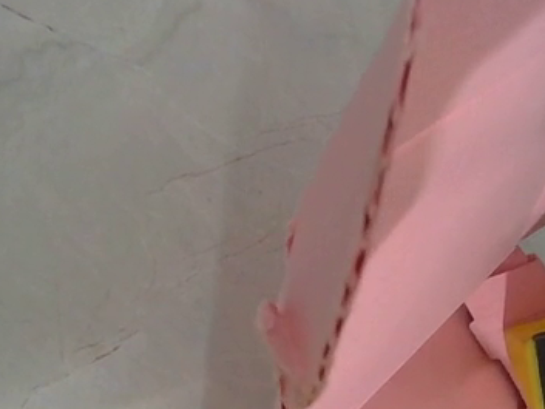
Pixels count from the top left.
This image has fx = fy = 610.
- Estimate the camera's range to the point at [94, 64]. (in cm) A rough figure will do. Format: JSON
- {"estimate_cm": 21}
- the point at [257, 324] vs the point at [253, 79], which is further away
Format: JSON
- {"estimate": "point at [253, 79]"}
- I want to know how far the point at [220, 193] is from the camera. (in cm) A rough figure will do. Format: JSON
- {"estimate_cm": 22}
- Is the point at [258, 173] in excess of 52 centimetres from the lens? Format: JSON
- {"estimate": false}
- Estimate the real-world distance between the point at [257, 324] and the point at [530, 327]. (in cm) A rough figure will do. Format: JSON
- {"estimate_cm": 10}
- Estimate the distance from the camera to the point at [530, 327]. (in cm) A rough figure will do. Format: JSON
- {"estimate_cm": 22}
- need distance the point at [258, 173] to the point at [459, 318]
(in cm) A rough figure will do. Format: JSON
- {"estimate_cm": 11}
